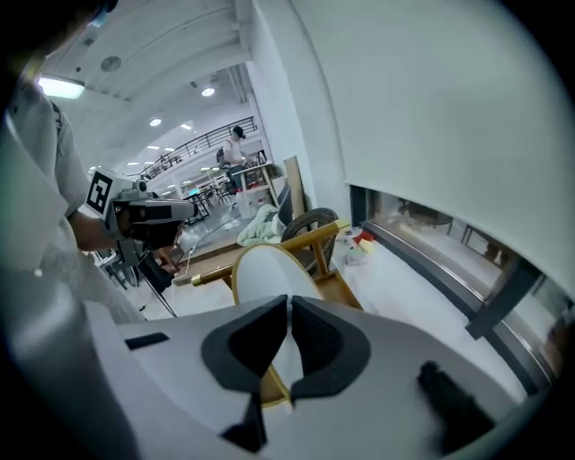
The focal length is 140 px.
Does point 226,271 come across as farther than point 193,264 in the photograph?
No

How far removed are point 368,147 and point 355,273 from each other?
0.612 metres

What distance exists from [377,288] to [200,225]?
3511 mm

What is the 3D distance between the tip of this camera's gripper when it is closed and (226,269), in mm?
229

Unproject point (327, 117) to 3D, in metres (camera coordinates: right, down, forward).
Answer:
(0.218, -0.650, 0.632)

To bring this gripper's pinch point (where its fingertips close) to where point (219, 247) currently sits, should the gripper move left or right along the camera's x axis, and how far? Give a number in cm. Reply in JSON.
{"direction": "left", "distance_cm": 96.4}

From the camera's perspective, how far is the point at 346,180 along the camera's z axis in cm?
79.5

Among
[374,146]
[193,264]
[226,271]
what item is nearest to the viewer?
[226,271]

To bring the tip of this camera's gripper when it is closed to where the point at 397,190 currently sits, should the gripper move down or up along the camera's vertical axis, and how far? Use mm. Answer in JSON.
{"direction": "up", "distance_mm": 206}

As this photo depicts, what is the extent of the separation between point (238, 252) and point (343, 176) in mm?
1491

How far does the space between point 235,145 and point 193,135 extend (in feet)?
13.618

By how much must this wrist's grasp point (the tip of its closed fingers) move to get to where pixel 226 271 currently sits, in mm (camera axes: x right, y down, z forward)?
(-136, 42, 180)

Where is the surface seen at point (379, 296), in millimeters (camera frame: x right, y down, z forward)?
(398, 292, 500)

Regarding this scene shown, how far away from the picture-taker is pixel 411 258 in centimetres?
53.3

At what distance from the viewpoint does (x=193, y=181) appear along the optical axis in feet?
16.217

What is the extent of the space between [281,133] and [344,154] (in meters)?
0.821

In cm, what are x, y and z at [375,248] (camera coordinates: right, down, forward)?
(52.1, 11.2, 74.2)

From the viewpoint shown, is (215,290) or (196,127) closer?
(215,290)

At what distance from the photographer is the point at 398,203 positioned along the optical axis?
3.020ft

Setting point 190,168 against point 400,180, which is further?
point 190,168

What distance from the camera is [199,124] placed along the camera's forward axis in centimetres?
400.3

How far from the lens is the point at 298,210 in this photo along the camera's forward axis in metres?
1.284

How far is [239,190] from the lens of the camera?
7.426ft

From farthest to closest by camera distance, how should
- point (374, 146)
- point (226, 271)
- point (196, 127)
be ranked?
point (196, 127)
point (374, 146)
point (226, 271)

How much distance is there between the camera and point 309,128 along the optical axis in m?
0.659

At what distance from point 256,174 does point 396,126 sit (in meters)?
2.105

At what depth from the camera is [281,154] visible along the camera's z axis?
161.7 centimetres
